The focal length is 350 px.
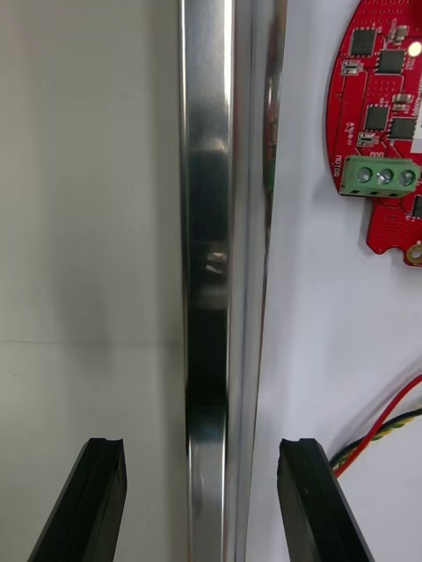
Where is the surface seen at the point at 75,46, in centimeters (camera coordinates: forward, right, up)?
(9.3, -3.5, 6.3)

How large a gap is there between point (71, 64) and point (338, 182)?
81mm

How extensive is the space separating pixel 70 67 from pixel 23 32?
0.57 inches

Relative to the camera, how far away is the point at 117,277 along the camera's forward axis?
0.11 meters

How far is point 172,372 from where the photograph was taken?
0.398ft

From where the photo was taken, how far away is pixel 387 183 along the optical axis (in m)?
0.09

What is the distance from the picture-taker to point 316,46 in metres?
0.09

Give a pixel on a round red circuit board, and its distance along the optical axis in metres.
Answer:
(387, 115), 0.092 metres

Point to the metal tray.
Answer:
(212, 220)

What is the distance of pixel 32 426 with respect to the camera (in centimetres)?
12.9

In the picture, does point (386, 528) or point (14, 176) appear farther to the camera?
point (386, 528)

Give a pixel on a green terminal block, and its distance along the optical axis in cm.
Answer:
(381, 177), 8.6 cm

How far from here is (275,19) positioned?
0.09 meters

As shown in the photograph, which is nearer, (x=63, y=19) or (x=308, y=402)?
(x=63, y=19)

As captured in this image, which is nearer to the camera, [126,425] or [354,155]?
[354,155]

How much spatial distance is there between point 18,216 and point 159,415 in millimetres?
83

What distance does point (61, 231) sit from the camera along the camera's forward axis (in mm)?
108

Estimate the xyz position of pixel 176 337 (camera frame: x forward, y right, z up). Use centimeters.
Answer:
(11.7, -0.9, -1.9)

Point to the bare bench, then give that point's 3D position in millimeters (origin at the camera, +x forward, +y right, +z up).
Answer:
[88, 220], at (106, -35, 18)

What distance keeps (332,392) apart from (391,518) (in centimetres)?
6.7

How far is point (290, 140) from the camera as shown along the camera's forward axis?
0.10 metres
